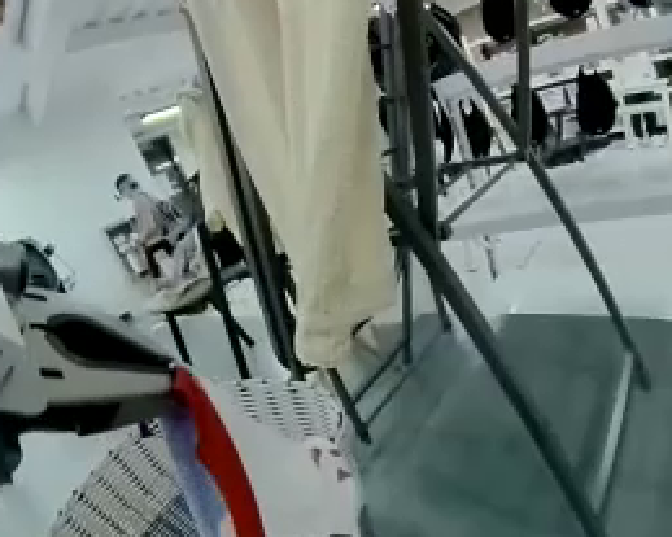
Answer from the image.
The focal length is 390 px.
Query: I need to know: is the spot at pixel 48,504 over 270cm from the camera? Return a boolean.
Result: false
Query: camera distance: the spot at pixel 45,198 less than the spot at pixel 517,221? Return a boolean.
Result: false
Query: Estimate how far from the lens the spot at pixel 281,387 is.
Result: 48.7cm
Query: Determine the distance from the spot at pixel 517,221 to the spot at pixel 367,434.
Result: 71.3cm
